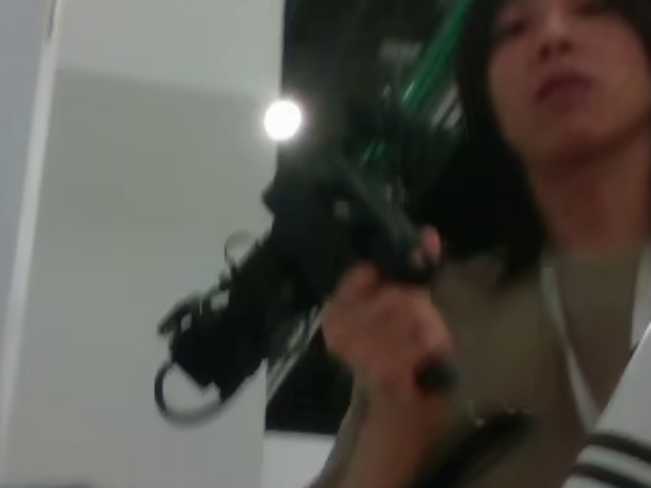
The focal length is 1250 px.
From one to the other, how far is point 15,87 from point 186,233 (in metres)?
1.047

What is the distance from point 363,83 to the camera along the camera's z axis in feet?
16.598

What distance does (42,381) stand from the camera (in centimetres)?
170.7

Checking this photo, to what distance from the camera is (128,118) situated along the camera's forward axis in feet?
6.192

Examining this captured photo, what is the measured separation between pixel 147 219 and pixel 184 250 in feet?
0.235

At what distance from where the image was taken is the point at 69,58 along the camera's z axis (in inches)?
74.73

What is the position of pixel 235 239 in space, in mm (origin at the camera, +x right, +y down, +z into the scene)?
(-133, -6, 1859)

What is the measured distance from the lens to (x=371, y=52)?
15.884ft

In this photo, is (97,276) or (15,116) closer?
(15,116)

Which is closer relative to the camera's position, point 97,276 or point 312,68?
point 97,276

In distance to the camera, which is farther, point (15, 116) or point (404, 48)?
point (404, 48)

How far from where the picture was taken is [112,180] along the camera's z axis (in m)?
1.842

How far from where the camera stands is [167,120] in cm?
190.3

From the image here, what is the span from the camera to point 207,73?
195.4 cm

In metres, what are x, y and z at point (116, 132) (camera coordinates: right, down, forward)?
(-0.315, -0.168, 1.872)

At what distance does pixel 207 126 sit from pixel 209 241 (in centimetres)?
19.3

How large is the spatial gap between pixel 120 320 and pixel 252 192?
29.1 centimetres

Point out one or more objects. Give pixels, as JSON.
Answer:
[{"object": "person", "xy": [555, 258]}]
